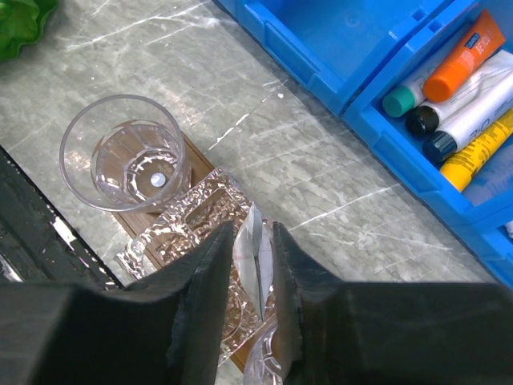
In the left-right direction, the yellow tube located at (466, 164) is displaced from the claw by 20.9 centimeters right.
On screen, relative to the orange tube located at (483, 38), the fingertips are lower.
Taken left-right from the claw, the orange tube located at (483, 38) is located 24.0 centimeters right.
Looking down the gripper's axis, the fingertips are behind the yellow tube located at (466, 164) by 14.2 centimeters.
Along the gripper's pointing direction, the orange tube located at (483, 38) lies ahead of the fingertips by 26.0 centimeters.
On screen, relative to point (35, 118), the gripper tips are lower.
